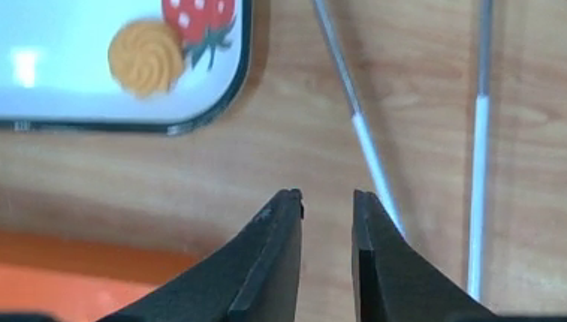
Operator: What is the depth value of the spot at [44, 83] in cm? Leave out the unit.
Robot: 36.8
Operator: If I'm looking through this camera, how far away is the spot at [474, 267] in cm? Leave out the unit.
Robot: 33.6
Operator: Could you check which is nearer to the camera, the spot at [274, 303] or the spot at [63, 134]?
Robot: spot at [274, 303]
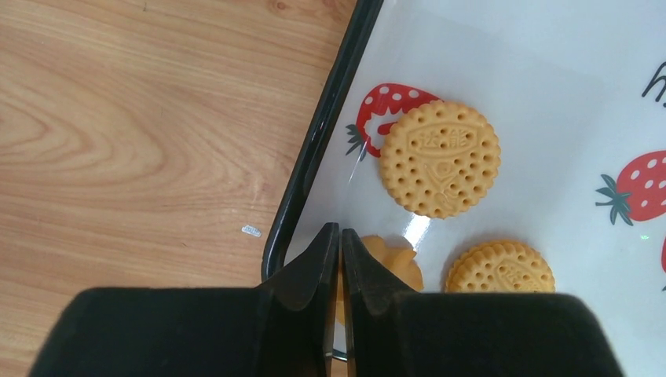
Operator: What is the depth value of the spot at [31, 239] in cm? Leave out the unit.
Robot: 15.4
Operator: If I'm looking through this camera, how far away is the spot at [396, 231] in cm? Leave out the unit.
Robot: 15.4
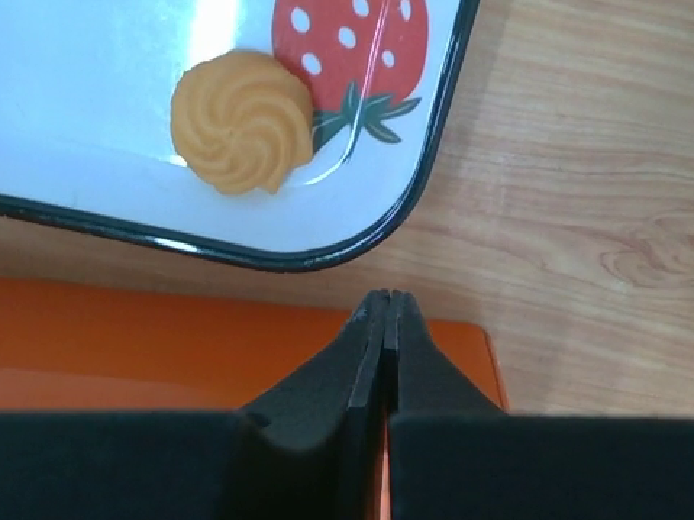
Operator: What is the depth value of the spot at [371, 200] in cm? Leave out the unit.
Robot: 19.1
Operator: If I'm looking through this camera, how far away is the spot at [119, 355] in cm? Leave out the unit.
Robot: 18.4
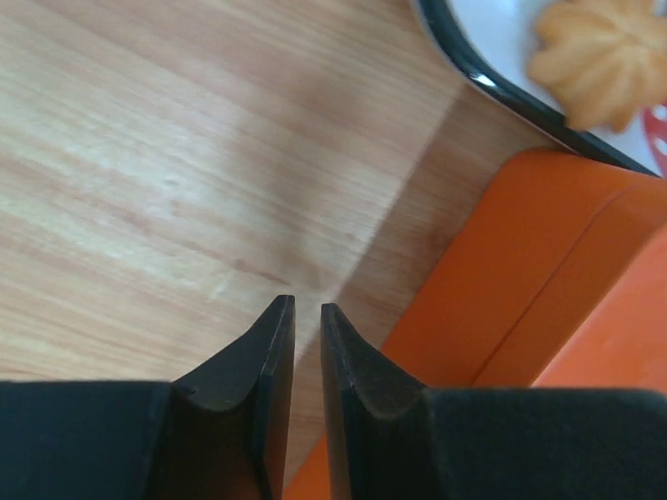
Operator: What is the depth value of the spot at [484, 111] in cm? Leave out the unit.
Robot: 14.2
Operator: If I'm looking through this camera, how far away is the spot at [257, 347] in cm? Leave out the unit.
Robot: 9.9
